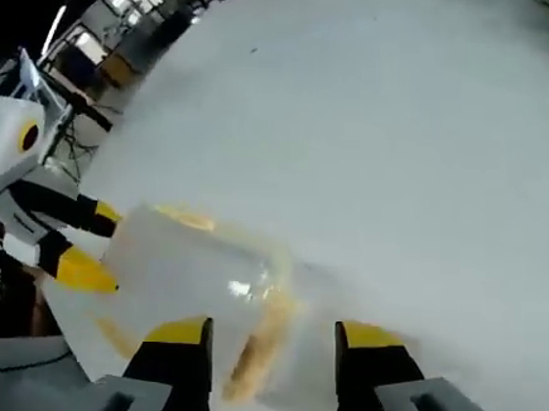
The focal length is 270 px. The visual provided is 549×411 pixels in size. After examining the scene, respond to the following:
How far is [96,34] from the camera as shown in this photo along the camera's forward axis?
362.0 centimetres

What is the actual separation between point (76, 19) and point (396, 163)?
6.342m

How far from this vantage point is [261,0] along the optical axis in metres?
0.602

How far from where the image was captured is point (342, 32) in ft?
1.072

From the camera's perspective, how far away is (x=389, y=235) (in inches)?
7.07

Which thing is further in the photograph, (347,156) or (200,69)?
(200,69)

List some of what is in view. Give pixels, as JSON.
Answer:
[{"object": "yellow latch", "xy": [263, 346]}, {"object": "container", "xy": [191, 276]}]

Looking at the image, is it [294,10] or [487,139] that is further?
[294,10]

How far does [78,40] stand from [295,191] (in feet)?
19.921

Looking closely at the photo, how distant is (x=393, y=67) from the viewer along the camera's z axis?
25.0 centimetres

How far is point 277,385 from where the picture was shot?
164 millimetres

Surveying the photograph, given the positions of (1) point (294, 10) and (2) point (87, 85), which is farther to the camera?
(2) point (87, 85)

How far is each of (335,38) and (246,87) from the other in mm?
151

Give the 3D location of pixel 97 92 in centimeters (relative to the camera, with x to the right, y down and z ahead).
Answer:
(-334.8, -215.8, 394.9)

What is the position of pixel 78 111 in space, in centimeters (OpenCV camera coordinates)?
(-65.5, -31.8, 68.2)

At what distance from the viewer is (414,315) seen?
146 millimetres

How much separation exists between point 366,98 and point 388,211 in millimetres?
128

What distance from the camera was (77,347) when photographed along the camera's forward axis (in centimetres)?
29.6
